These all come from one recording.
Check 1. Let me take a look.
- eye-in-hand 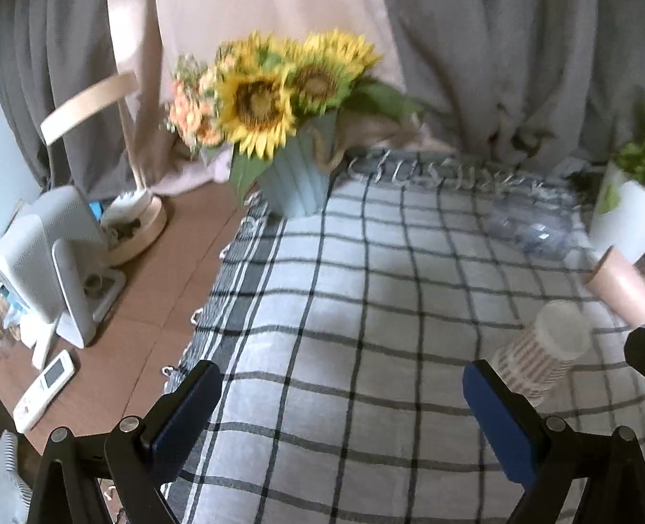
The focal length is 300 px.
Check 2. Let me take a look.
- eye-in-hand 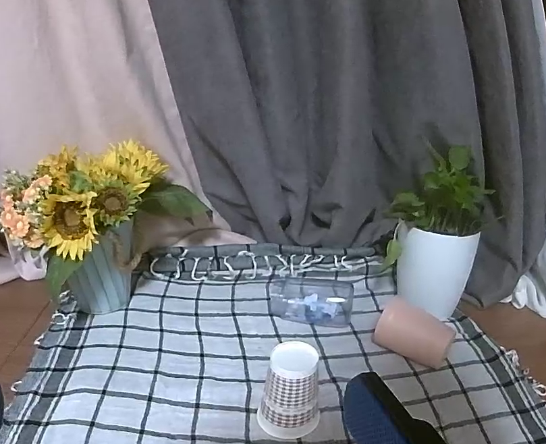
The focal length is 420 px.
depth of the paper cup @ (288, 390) 40.8 centimetres
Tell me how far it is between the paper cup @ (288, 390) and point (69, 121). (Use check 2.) 57.8 centimetres
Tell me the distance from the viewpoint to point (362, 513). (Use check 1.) 16.6 centimetres
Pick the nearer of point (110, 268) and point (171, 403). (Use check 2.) Point (171, 403)
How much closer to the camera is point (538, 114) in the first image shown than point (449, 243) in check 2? 24.4 centimetres
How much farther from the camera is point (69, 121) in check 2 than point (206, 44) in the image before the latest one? 30.2 centimetres
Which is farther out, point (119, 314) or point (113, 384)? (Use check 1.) Point (119, 314)
